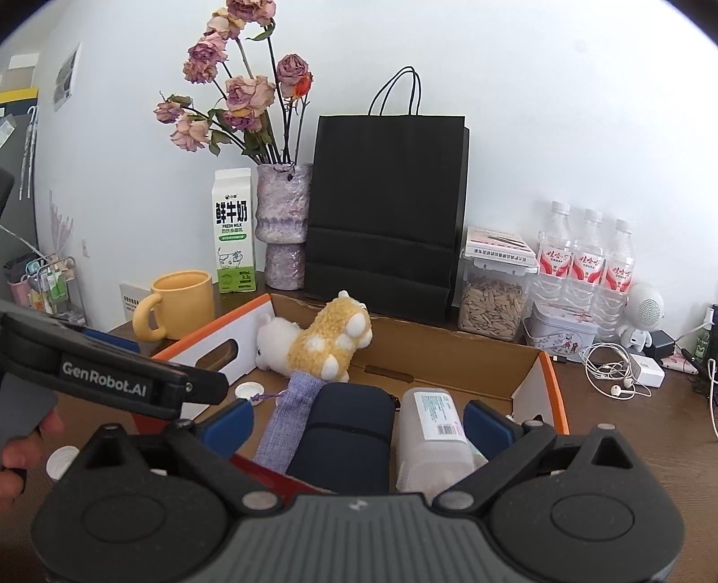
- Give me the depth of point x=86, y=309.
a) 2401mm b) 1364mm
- b
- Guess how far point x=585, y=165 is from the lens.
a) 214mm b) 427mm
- b
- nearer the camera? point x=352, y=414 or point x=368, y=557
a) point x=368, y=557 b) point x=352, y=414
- a
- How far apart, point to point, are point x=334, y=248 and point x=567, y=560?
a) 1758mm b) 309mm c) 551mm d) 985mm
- c
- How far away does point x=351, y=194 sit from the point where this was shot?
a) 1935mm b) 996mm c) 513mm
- c
